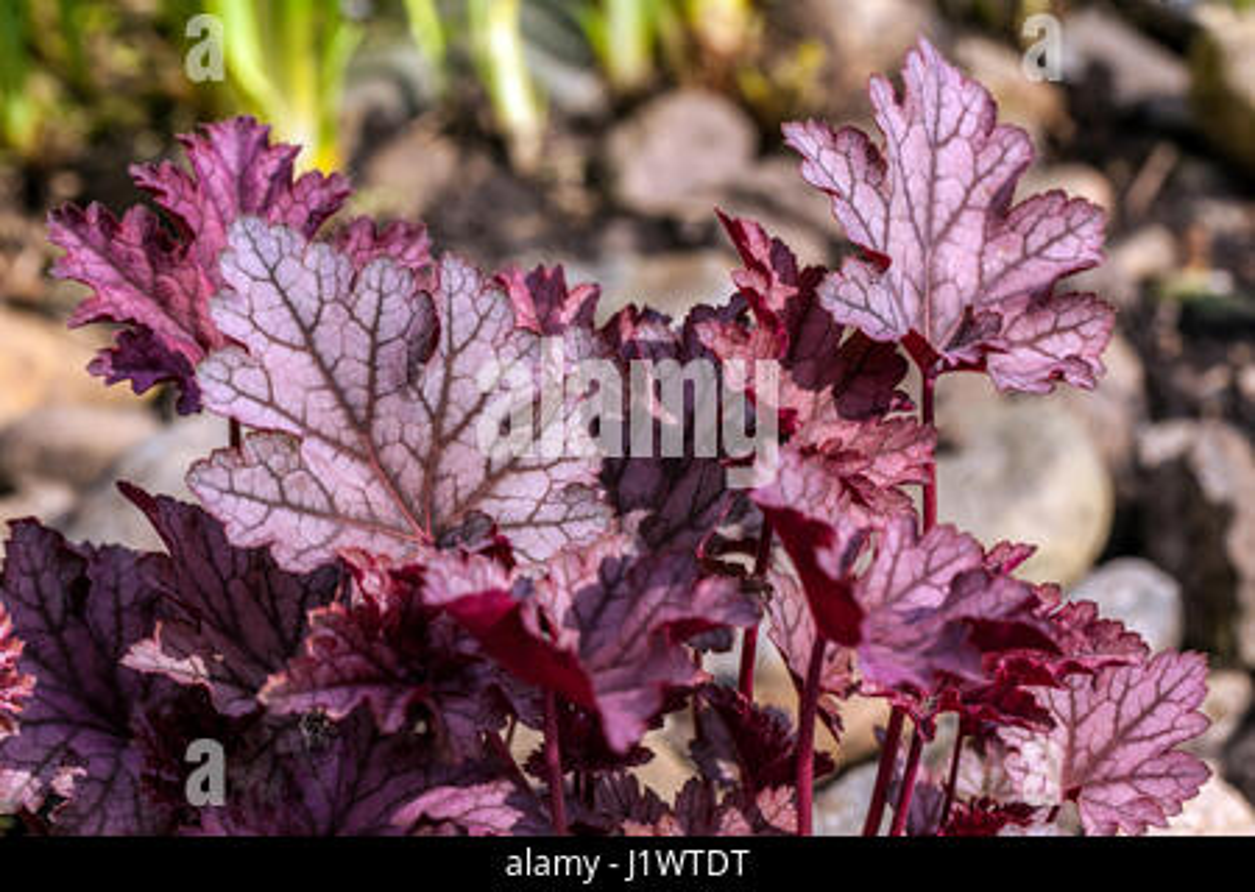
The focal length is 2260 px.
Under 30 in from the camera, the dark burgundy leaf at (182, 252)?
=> yes
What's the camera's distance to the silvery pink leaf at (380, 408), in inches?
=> Estimated at 20.7 in.
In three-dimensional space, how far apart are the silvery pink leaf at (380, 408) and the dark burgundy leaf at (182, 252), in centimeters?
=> Looks like 9.1 cm.
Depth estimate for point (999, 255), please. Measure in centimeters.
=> Approximately 56.8 cm.
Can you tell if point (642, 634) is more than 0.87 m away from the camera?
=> no
